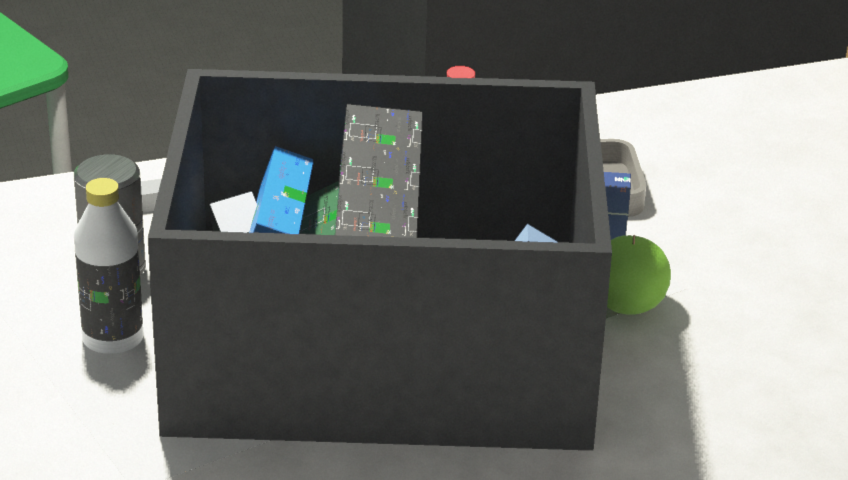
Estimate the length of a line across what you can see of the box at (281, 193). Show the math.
Actual span ~ 4.4 cm
Endpoints: (260, 188), (304, 199)
Span in the image = sqrt((304 - 260)**2 + (199 - 188)**2) = 45 px
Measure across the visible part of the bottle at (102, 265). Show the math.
Actual span ~ 5.9 cm
Endpoints: (76, 268), (138, 263)
Span in the image = sqrt((138 - 76)**2 + (268 - 263)**2) = 62 px
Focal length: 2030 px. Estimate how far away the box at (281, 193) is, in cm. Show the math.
Depth = focal length * actual span / span in the image = 2030 * 4.4 / 45 = 198.5 cm
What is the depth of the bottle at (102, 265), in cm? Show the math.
Depth = focal length * actual span / span in the image = 2030 * 5.9 / 62 = 193.2 cm
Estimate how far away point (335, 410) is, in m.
1.848
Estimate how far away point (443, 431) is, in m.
1.860
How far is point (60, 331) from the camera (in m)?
2.000
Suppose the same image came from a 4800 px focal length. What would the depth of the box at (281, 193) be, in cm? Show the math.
Depth = focal length * actual span / span in the image = 4800 * 4.4 / 45 = 469.3 cm
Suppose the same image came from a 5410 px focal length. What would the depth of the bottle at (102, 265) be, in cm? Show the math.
Depth = focal length * actual span / span in the image = 5410 * 5.9 / 62 = 514.8 cm
